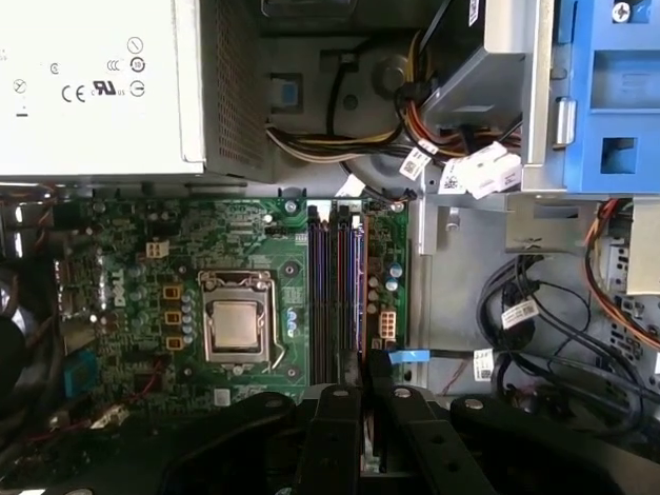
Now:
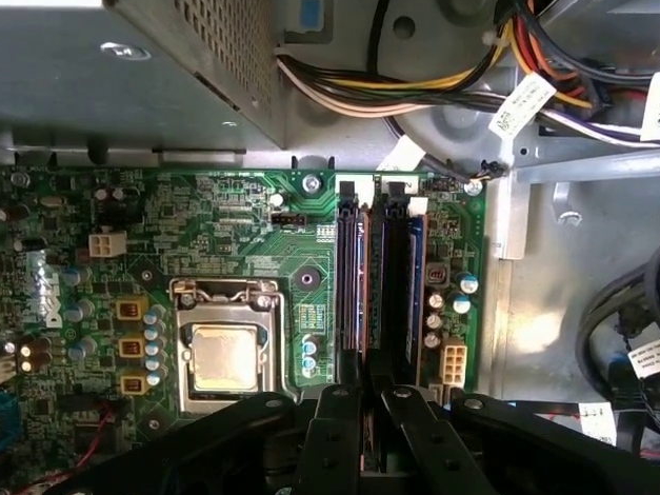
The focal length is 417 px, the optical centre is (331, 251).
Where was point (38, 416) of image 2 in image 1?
[109, 367]
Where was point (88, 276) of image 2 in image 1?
[143, 270]
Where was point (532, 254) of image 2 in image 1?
[443, 250]
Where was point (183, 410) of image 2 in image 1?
[208, 360]
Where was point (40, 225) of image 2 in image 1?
[111, 237]
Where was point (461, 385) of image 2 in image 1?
[393, 338]
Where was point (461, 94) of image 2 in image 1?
[386, 146]
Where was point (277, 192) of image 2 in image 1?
[268, 212]
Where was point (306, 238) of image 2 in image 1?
[288, 242]
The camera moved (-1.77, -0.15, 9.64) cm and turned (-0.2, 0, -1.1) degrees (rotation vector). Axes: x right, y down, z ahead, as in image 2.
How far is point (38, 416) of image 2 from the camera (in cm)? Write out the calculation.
Same point in image 1: (109, 367)
Lens distortion: small
Corrected for the turn = (109, 367) rotated by (0.2, 0, 1.1) degrees = (107, 361)
Disparity in x = 107 - 38 = 69 px
Pixels from centre = 107 - 331 = -224 px
Depth = (focal length * move right - pixels from centre * move ahead) / disparity = (417 * (-1.77) - (-224) * 9.64) / 69 = (-738.09 - (-2159.36)) / 69 = 1421.27 / 69 = 20.6 cm
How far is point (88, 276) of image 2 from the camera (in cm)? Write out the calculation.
Same point in image 1: (143, 270)
Lens distortion: small
Corrected for the turn = (143, 270) rotated by (0.2, 0, 1.1) degrees = (143, 265)
Disparity in x = 143 - 88 = 55 px
Pixels from centre = 143 - 331 = -188 px
Depth = (focal length * move right - pixels from centre * move ahead) / disparity = (417 * (-1.77) - (-188) * 9.64) / 55 = (-738.09 - (-1812.32)) / 55 = 1074.23 / 55 = 19.5 cm
